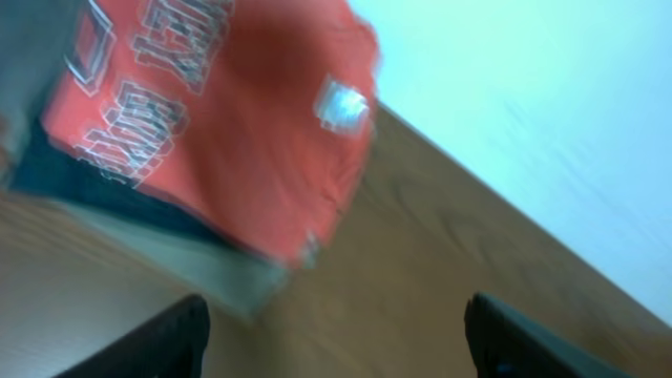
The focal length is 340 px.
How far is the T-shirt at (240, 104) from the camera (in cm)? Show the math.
Actual size ≈ 24.3 cm
Endpoints: (76, 45), (366, 150)
Size in the image = √((366 − 76)² + (150 − 45)²) = 308 px
Depth = focal length × actual size ÷ size in the image = 340 × 24.3 ÷ 308 = 26.8 cm
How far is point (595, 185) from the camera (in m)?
0.50
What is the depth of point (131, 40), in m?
0.23
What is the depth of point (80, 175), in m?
0.27
